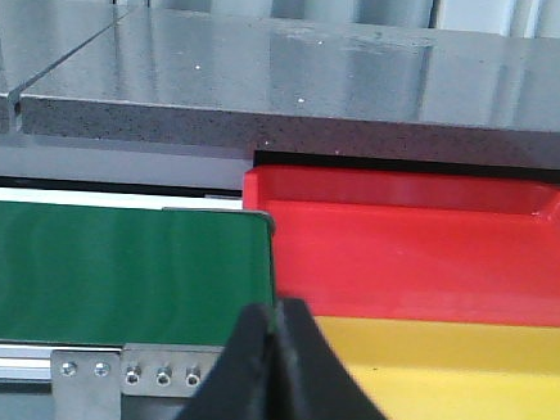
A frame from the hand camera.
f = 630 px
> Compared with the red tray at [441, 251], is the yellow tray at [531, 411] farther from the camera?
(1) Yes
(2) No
2
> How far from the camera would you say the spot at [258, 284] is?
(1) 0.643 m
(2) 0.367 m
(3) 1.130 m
2
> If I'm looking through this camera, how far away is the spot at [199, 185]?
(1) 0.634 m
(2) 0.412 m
1
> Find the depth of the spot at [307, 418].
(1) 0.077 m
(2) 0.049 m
1
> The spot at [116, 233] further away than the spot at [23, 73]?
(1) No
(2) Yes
1
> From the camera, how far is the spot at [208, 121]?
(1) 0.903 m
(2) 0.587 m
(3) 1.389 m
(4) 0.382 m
2
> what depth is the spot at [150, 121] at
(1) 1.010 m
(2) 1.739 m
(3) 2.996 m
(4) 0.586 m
4
